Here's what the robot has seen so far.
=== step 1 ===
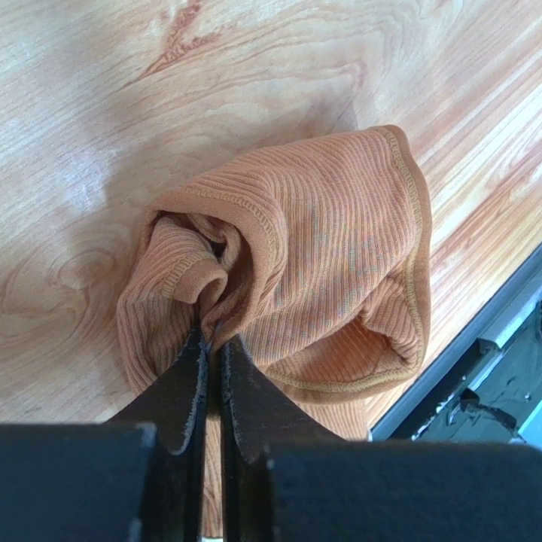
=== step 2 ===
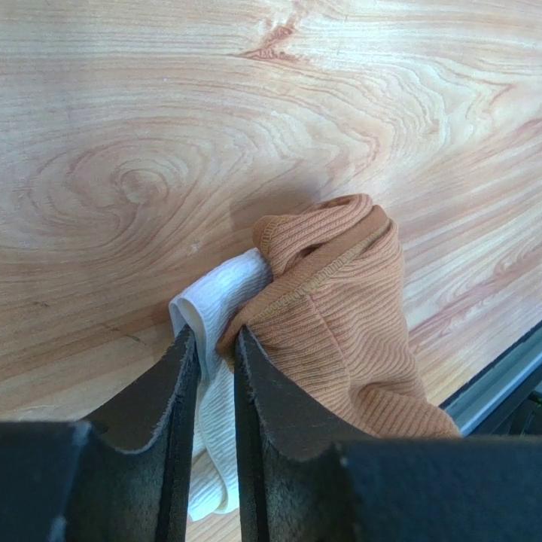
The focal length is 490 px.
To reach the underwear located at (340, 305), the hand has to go right.
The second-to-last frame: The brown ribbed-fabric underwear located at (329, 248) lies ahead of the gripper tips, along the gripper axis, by 0.3 inches.
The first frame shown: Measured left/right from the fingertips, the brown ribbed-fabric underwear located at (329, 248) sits 1.2 inches right.
